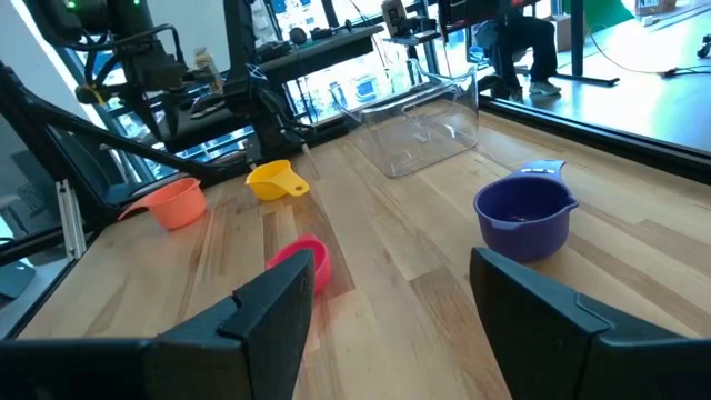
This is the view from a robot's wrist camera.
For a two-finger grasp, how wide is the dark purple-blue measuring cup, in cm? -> 7.4 centimeters
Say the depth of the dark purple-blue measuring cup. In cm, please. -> 33.4 centimeters
